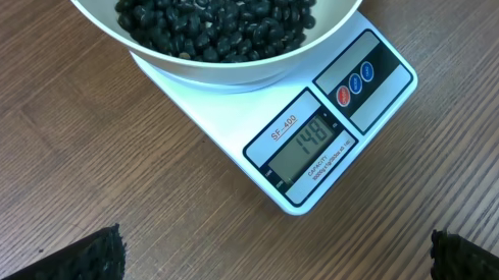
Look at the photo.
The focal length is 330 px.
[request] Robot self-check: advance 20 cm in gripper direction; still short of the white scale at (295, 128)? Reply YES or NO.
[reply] NO
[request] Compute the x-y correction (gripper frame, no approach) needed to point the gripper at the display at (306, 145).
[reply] Move 1.5 cm right and 4.0 cm down.
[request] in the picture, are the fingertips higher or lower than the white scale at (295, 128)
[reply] The fingertips are lower in the picture.
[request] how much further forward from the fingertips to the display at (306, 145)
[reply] Looks like 13.7 cm.
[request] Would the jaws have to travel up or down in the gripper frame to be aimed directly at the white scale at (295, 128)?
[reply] Move the gripper down.
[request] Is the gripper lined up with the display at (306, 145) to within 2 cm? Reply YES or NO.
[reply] NO
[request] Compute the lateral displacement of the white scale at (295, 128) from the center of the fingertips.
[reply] That's 0.7 cm right.
